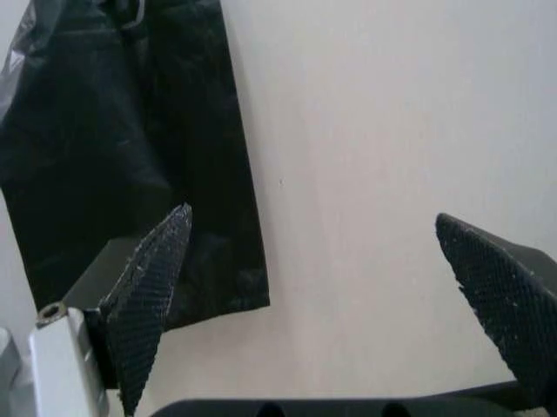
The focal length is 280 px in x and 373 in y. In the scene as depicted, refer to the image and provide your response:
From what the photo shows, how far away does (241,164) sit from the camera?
1.334 ft

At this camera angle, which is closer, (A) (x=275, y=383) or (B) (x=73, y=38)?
(B) (x=73, y=38)

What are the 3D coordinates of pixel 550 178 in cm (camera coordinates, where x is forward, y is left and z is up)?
(44.2, -43.4, 3.9)

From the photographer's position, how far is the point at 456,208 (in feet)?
1.506

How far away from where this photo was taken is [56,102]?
36.0cm

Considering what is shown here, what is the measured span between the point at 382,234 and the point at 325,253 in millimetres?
97

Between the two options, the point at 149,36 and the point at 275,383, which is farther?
the point at 275,383

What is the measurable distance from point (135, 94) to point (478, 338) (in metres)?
0.647

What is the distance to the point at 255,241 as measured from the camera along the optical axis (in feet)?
1.389

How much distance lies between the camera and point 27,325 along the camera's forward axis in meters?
0.527

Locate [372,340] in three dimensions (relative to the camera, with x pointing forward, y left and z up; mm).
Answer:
(518, -178, -178)

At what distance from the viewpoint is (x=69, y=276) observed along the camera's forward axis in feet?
1.262

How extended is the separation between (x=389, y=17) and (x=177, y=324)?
0.458 metres

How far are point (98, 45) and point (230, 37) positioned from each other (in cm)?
17.5

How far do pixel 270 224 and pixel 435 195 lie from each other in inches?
10.69

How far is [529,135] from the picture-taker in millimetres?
429

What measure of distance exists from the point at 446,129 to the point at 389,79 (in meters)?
0.108

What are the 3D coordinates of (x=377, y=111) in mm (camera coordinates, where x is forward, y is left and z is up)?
(432, -156, 114)

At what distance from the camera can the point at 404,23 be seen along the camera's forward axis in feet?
1.325

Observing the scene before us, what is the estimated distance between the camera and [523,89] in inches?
16.37

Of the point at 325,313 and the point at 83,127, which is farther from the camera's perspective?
the point at 325,313
